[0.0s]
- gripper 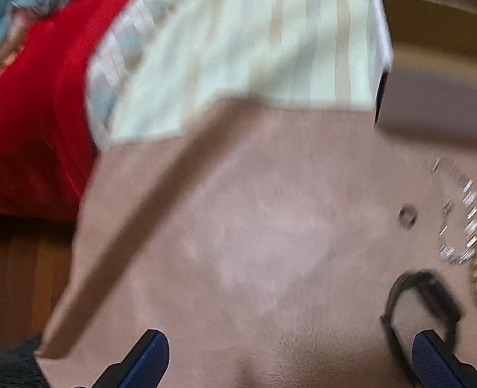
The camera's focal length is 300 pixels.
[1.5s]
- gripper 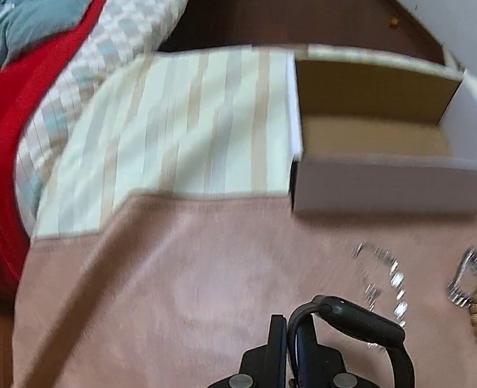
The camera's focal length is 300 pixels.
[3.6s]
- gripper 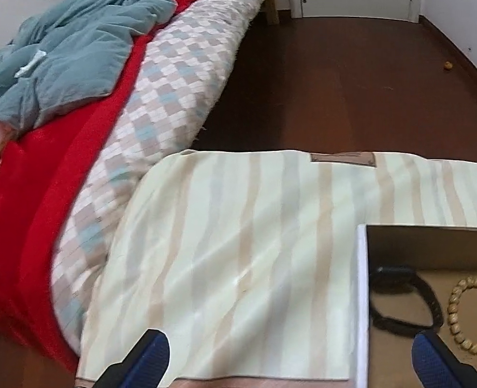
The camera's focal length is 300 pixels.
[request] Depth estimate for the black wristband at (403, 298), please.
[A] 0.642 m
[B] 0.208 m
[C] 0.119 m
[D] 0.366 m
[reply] B
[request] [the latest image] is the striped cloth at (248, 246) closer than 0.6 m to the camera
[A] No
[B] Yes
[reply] B
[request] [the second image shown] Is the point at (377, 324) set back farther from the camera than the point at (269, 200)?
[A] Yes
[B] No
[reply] B
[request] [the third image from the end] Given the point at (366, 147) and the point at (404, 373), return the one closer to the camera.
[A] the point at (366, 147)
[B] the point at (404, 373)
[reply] B
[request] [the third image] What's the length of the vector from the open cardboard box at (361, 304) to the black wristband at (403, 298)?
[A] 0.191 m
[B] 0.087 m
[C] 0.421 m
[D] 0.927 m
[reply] B
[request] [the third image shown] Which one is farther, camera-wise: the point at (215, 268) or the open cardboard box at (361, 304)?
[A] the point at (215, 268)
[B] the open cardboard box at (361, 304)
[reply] A
